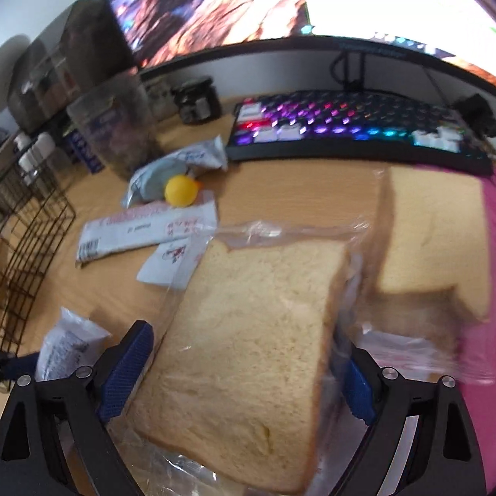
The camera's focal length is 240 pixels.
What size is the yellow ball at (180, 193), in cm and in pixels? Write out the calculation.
Actual size: about 2.7 cm
Edge pixels: (175, 206), (187, 176)
Apparent size = sqrt((187 - 175)^2 + (206 - 176)^2) = 32 px
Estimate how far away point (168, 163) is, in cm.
17.7
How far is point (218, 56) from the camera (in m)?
0.189
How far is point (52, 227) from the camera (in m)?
0.259
